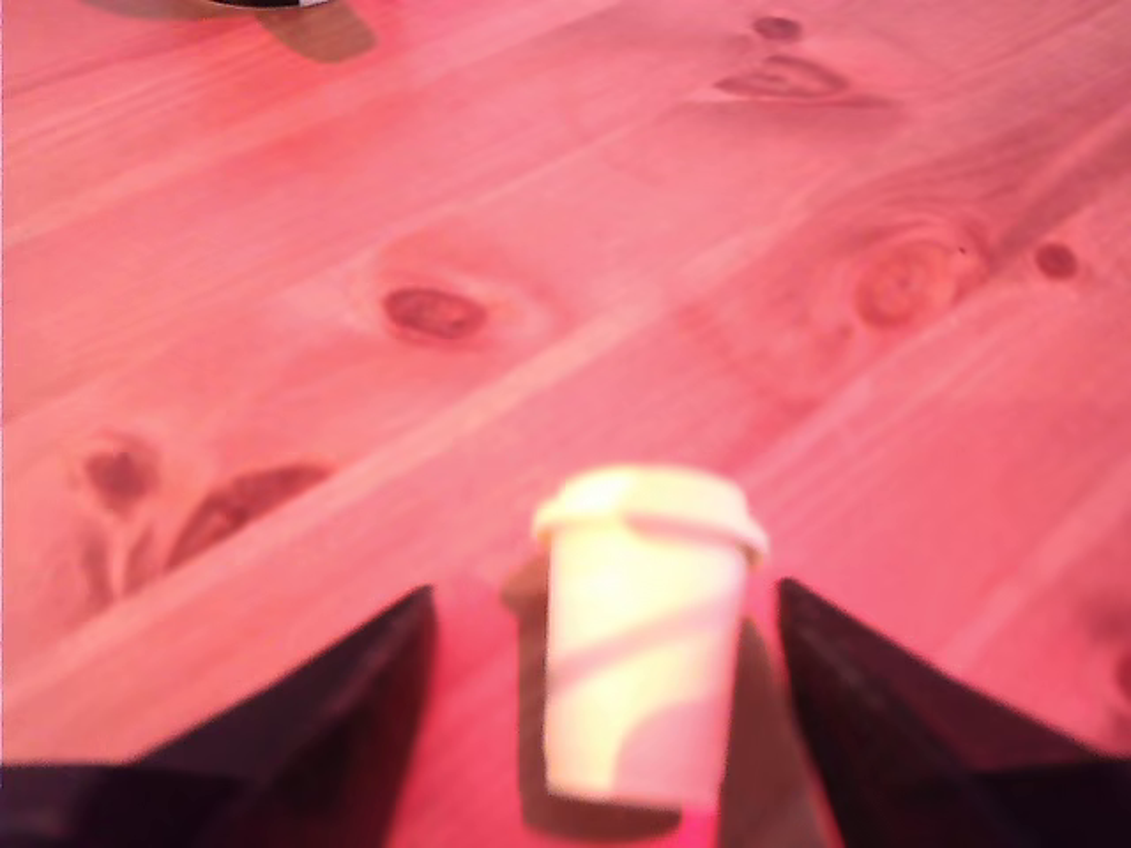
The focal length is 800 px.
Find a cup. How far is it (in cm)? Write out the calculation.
Pixel: (654, 546)
Edge pixels: (641, 806), (653, 465)
Size in pixels = sqrt((653 - 641)^2 + (806 - 465)^2) = 341 px
Actual size ≈ 4.4 cm
Depth = focal length * actual size / size in pixels = 800 * 4.4 / 341 = 10.3 cm
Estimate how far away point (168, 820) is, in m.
0.065
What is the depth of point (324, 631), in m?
0.134
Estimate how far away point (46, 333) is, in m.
0.164
